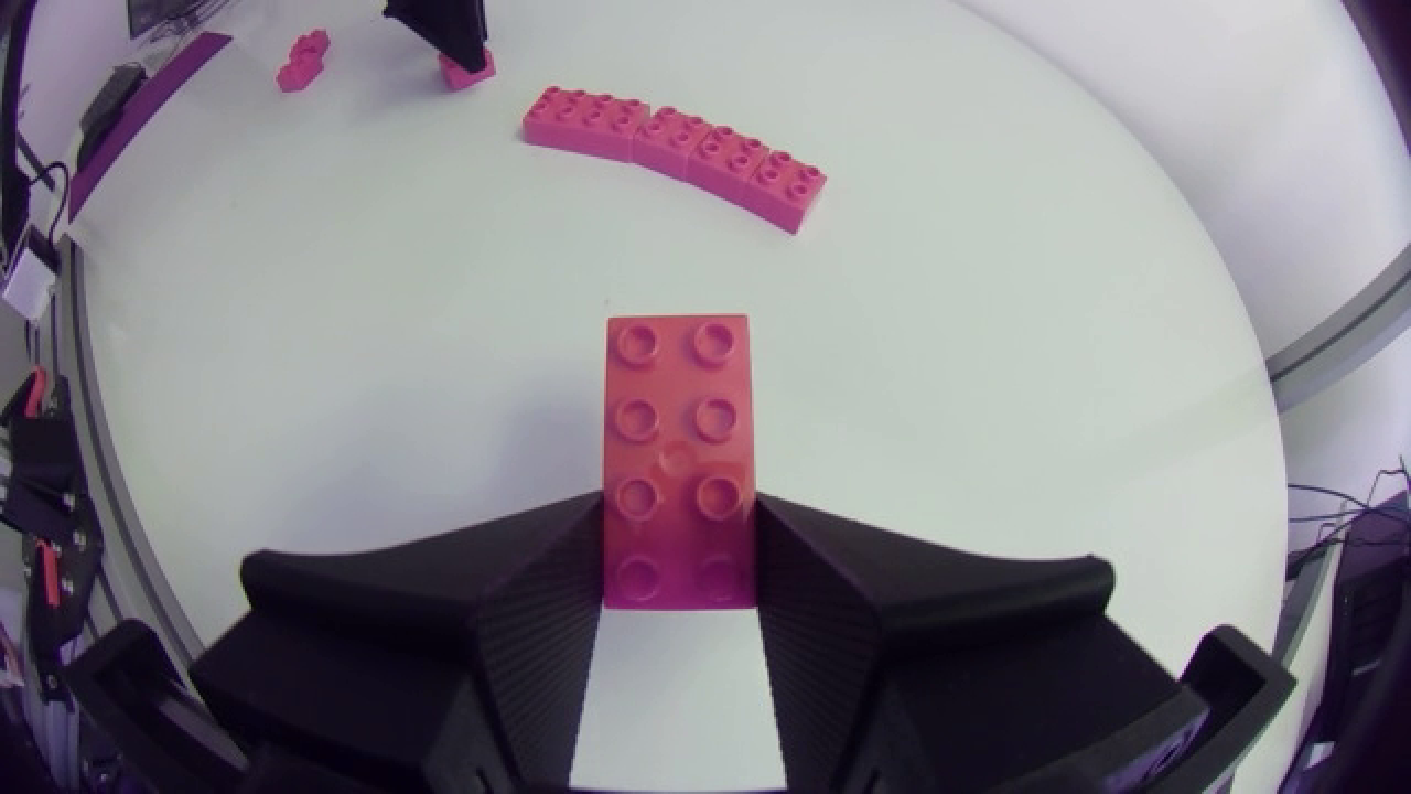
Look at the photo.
Question: how wide would u say the long brick @ (682, 459) is
(in cm)
Answer: ~3.2 centimeters.

Question: Quick question, how long is the long brick @ (682, 459) in cm?
Answer: ~6.6 centimeters.

